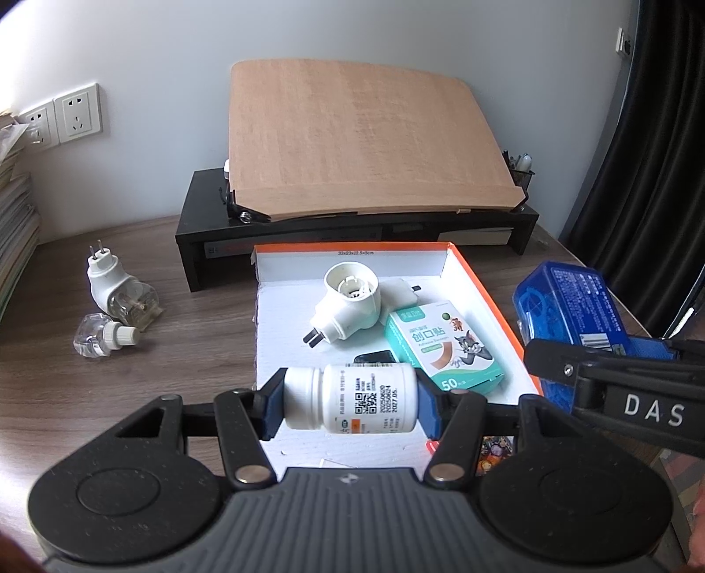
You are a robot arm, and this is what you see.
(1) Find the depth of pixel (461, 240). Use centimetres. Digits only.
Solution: 46.1
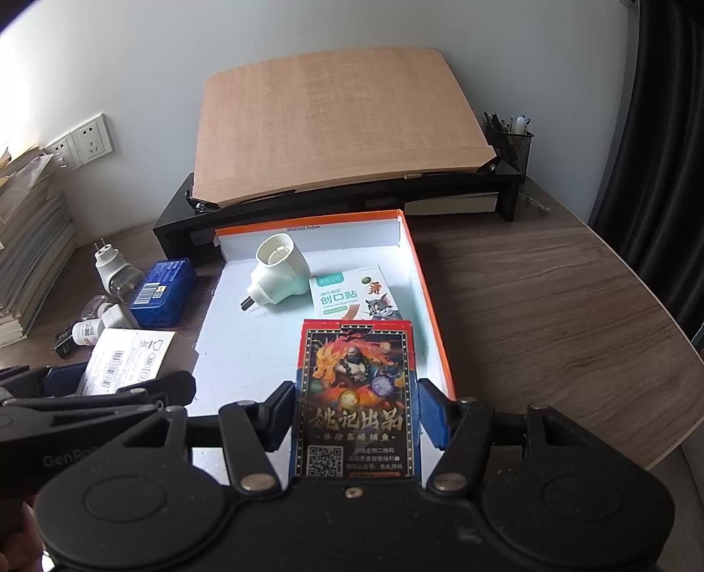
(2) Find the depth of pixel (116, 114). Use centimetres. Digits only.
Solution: 40.0
